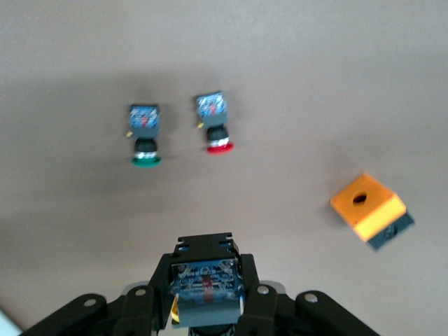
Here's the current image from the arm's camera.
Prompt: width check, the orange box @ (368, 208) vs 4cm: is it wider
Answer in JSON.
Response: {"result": true}

